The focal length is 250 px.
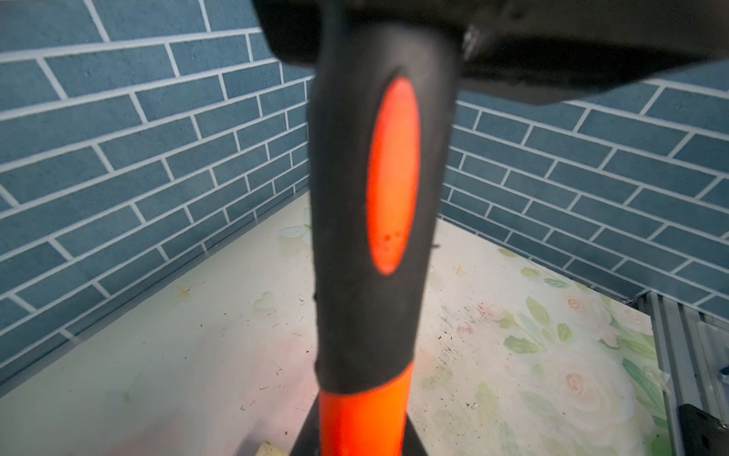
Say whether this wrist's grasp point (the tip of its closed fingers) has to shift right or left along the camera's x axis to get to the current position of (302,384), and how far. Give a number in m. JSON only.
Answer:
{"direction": "left", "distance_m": 0.071}

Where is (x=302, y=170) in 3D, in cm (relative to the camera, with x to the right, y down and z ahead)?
(-14.3, -18.4, 67.8)

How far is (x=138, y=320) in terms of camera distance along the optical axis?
0.377 meters

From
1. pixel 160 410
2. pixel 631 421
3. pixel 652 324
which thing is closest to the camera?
pixel 160 410

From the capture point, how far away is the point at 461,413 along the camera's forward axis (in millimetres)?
329

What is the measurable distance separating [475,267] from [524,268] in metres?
0.102

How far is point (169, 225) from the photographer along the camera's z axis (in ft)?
1.399

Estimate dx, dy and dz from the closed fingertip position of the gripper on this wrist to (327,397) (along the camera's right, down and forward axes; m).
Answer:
(-0.007, -0.017, -0.036)

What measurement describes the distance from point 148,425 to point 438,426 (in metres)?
0.346

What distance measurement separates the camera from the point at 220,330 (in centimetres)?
37.7

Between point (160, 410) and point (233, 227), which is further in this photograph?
point (233, 227)

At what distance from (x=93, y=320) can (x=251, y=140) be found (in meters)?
0.370

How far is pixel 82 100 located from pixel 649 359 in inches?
32.81

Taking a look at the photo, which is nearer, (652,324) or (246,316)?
(246,316)

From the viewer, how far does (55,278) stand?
323mm

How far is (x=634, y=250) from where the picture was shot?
46.5cm

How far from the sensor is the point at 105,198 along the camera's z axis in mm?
335

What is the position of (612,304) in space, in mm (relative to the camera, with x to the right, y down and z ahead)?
(468, 101, 463)

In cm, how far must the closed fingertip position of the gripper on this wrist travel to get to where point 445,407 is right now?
30.3

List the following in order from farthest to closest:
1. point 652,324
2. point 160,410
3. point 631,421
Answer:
1. point 652,324
2. point 631,421
3. point 160,410

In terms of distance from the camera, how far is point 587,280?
53.9 centimetres

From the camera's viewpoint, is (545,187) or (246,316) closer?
(246,316)

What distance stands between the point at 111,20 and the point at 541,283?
2.355 feet

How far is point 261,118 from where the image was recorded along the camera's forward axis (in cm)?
50.0

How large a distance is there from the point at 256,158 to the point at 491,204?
51.6cm

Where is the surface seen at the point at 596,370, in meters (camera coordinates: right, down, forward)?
(0.361, 0.175, 0.380)

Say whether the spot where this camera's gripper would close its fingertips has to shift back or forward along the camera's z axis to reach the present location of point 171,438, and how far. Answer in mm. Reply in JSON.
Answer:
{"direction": "forward", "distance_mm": 195}
